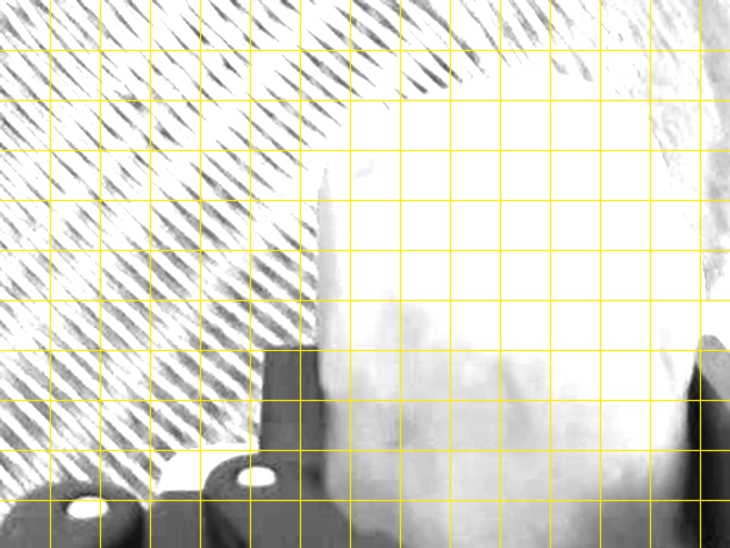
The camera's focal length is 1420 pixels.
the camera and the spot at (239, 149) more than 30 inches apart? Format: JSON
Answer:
{"estimate": false}
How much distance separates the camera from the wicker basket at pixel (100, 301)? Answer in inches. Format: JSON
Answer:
{"estimate_in": 14.3}
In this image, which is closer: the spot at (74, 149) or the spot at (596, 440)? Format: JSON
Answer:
{"estimate": "spot at (596, 440)"}
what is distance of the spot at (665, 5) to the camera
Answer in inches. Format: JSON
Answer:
{"estimate_in": 14.4}
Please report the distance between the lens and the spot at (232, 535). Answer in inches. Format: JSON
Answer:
{"estimate_in": 5.3}
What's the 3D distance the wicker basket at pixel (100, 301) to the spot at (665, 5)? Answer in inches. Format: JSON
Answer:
{"estimate_in": 6.3}
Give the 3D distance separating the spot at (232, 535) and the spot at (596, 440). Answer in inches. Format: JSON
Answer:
{"estimate_in": 1.9}
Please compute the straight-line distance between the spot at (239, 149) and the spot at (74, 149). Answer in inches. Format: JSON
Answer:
{"estimate_in": 1.8}
